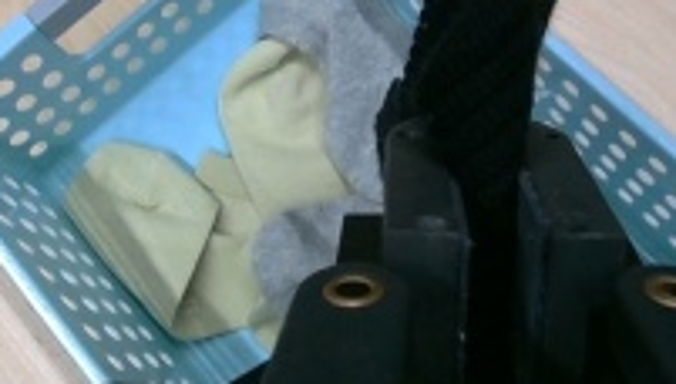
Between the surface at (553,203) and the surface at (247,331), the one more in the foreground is the surface at (553,203).
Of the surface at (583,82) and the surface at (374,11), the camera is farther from the surface at (374,11).
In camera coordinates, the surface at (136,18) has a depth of 34.2 centimetres.
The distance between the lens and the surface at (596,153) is 30.5 centimetres.
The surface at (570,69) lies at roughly 27.2 centimetres from the camera.
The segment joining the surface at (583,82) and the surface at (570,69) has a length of 0.7 centimetres.
